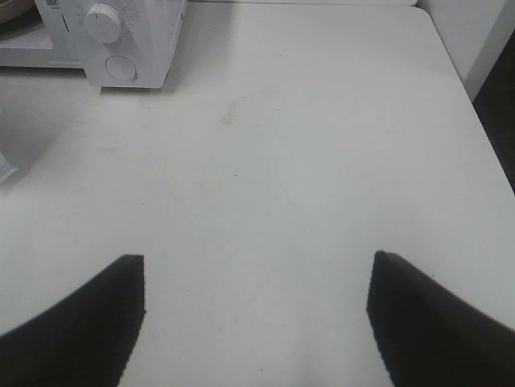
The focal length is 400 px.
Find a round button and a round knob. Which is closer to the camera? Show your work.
Round button: at (121, 68), depth ≈ 49.0 cm
Round knob: at (102, 20), depth ≈ 42.4 cm
Compare the depths: 42.4 < 49.0
Closer: round knob
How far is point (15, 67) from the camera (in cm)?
55.8
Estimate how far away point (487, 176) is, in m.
0.455
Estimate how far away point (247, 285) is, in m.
0.369
